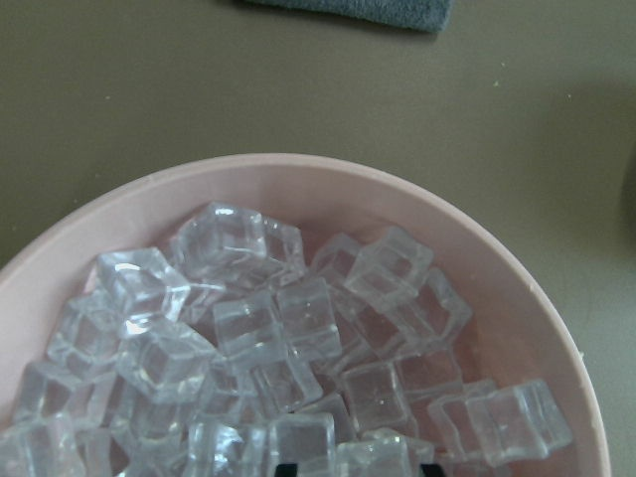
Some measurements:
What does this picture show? It shows a close view from above of many transparent cubes piled in a pink bowl-like container.
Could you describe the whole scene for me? A round pink container full of clear, see-through cubes sits on a plain greyish-brown surface. A piece of blue-grey material lies at the top edge, and a dark shape is partly visible at the right edge.
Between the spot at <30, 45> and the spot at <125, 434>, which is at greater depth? the spot at <30, 45>
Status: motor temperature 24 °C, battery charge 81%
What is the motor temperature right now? The motor temperature is 24 °C.
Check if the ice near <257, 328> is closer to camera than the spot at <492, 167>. yes
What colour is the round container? The round container is pale pink.
